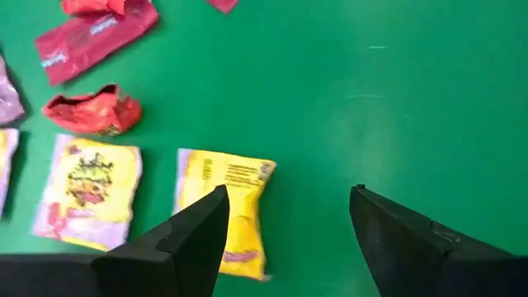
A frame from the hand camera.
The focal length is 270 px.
Is it wrong to say the yellow-and-pink packet at pixel (89, 191) isn't to the left of the yellow packet at pixel (242, 211)? yes
Exchanging the yellow packet at pixel (242, 211) with the crumpled red wrapper, does the crumpled red wrapper travel toward the image's left or right side? right
If y grows downward from the top of the photo, does the crumpled red wrapper have a smaller y than the yellow-and-pink packet at pixel (89, 191)? yes
In a selfie-style mirrored version of this photo, is the crumpled red wrapper on the left side? no
